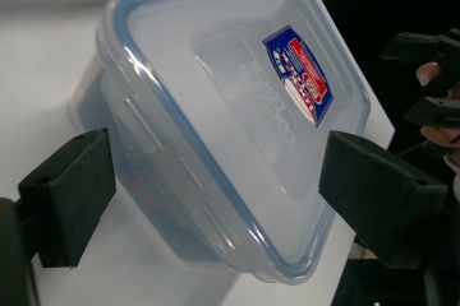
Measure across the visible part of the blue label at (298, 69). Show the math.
Real size ≈ 5.0 cm
Edges: (277, 33), (324, 115)
Size in the image = √((324 - 277)² + (115 - 33)²) = 95 px
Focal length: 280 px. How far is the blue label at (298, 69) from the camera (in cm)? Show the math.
Depth = focal length × real size / size in the image = 280 × 5.0 / 95 = 14.7 cm
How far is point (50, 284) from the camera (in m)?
0.109
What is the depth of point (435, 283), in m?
0.065
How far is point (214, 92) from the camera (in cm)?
10.0
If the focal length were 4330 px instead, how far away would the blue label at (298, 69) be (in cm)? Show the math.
Depth = focal length × real size / size in the image = 4330 × 5.0 / 95 = 227.9 cm
